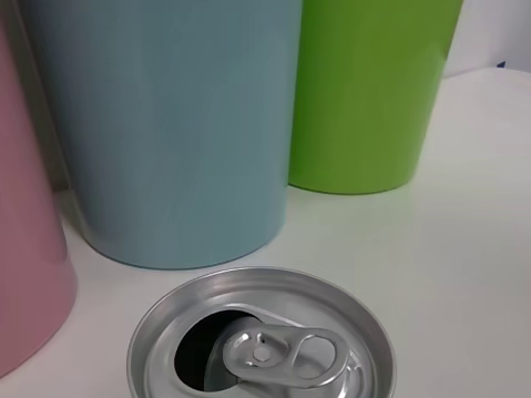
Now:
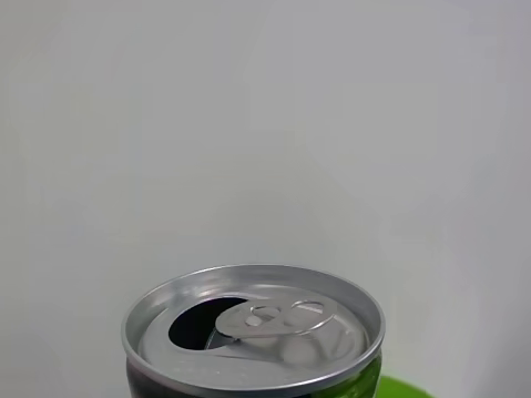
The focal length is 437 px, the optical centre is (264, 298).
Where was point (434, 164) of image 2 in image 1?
out of view
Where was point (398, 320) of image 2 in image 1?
out of view
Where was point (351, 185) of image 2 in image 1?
out of view
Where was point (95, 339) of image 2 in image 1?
out of view
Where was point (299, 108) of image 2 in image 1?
out of view
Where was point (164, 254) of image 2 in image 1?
out of view
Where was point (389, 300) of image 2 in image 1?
out of view
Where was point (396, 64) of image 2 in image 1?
out of view
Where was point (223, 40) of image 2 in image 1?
out of view
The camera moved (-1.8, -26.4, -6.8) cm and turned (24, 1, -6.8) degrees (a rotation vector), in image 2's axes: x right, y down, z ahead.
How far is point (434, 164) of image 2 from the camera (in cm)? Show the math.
In image 1: out of view, so can't triangulate
Depth: about 49.9 cm
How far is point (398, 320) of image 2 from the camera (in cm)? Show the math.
In image 1: out of view, so can't triangulate
Depth: about 56.8 cm
